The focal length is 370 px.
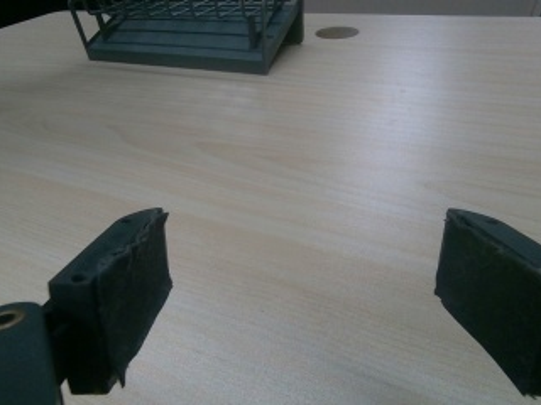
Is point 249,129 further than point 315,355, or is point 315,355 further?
point 249,129

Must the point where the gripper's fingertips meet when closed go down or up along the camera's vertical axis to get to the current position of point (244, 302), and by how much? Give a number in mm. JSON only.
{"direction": "down", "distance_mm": 37}

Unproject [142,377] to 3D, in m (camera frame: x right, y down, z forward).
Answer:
(-0.048, 0.065, 0.136)

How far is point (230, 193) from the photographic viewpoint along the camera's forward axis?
21.6 cm

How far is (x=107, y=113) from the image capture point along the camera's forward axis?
1.014 feet

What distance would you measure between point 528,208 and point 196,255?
172mm

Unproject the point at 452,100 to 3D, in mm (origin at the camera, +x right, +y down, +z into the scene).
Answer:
(141, -79, 284)

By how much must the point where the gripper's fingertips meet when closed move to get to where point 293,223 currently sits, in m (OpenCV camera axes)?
(0.004, 0.005, 0.082)

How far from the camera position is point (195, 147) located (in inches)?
10.18

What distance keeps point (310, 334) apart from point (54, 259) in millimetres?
135

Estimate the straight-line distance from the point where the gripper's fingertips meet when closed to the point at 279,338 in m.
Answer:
0.058

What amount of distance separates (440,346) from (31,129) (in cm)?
32.7

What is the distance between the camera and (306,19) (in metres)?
0.481

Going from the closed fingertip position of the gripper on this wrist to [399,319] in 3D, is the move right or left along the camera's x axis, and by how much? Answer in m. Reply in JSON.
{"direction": "right", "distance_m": 0.044}

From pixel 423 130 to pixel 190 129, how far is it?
169mm

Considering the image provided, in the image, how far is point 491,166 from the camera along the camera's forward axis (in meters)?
0.219

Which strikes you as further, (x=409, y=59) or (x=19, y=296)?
(x=409, y=59)

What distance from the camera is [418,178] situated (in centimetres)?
21.5

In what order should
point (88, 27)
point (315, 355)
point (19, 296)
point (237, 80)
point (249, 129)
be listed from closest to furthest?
1. point (315, 355)
2. point (19, 296)
3. point (249, 129)
4. point (237, 80)
5. point (88, 27)

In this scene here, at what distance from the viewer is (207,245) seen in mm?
186

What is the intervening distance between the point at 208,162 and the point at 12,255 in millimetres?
121

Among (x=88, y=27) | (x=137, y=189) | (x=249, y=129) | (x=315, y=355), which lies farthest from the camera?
(x=88, y=27)

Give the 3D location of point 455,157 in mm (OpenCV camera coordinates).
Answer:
(115, -28, 227)

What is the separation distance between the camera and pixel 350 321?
14.9cm

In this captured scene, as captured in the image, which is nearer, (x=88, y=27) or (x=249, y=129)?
(x=249, y=129)

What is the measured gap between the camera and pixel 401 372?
132mm

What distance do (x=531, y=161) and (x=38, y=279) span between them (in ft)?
0.919
